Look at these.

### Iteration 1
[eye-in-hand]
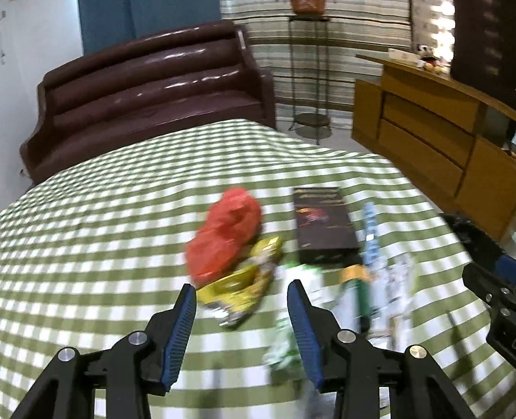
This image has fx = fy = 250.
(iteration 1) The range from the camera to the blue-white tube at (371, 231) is 212 mm.
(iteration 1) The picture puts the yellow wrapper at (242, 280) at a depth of 182 mm.

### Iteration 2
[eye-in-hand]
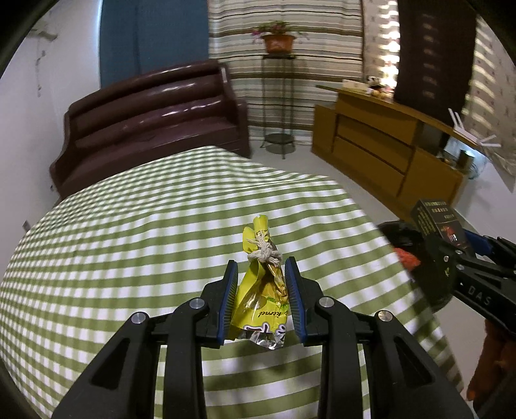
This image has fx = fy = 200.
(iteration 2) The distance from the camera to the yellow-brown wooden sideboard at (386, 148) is 996 mm.
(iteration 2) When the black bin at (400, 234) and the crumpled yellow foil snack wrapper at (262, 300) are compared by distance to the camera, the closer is the crumpled yellow foil snack wrapper.
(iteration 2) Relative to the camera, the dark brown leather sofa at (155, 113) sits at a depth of 1500 mm.
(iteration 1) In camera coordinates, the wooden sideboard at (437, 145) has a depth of 1032 mm.
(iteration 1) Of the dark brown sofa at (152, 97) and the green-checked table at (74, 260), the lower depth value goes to the green-checked table.
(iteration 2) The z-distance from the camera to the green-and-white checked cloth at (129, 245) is 224 mm.
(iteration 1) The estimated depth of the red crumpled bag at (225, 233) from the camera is 203 mm.
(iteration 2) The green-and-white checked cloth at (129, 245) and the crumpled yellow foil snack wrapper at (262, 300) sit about 217 mm from each other.
